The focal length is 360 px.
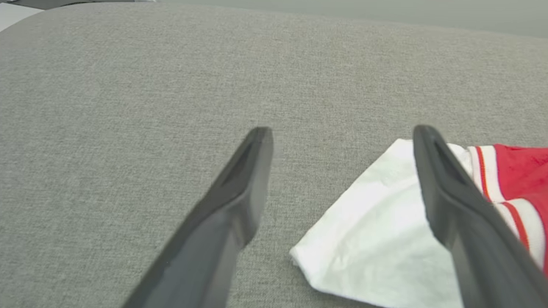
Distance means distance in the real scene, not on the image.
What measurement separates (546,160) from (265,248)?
0.195 metres

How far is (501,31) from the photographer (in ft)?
1.969

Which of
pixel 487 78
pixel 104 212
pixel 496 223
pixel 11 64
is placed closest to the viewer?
pixel 496 223

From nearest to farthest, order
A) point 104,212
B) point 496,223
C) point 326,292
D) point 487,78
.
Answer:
point 496,223 < point 326,292 < point 104,212 < point 487,78

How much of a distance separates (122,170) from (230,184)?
0.594 feet

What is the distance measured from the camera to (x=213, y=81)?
0.305 metres

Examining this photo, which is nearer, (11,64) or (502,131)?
(502,131)

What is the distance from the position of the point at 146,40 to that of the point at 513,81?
354 millimetres

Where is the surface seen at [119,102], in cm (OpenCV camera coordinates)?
(-11.7, -4.0, 29.0)

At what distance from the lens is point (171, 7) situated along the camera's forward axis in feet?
1.397

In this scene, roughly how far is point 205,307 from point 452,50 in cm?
36.9

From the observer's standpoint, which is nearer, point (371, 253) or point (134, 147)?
point (371, 253)

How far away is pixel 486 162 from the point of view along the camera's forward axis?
224 millimetres

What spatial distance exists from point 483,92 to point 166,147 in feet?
0.865

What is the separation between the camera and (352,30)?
38.0 cm

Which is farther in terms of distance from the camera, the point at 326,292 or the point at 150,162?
the point at 150,162

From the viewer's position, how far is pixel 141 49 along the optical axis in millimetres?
343

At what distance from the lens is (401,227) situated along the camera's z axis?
19.7 centimetres

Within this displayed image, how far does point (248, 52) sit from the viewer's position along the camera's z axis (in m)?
0.336

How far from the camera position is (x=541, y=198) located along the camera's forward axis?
170mm

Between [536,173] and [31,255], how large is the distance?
0.299 m

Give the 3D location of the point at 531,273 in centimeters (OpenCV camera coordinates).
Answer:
(4.4, 2.1, 5.8)

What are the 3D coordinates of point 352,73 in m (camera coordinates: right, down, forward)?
(0.070, -0.073, 0.311)
